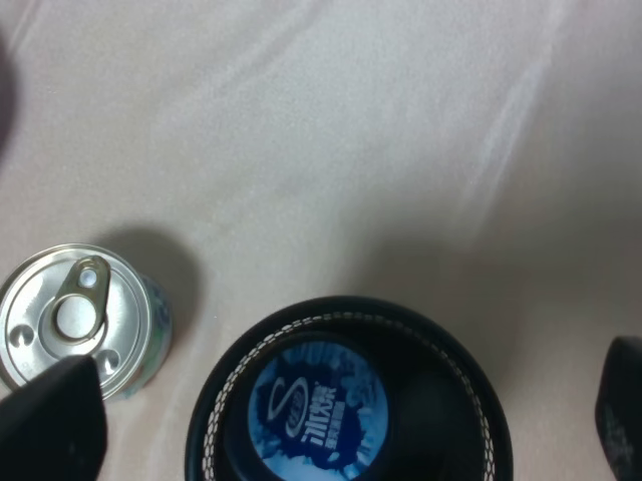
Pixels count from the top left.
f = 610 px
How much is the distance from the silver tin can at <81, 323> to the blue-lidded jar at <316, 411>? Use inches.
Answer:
4.7 in
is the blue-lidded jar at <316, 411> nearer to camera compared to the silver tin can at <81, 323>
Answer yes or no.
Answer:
yes
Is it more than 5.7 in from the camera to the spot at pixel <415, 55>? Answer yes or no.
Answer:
yes
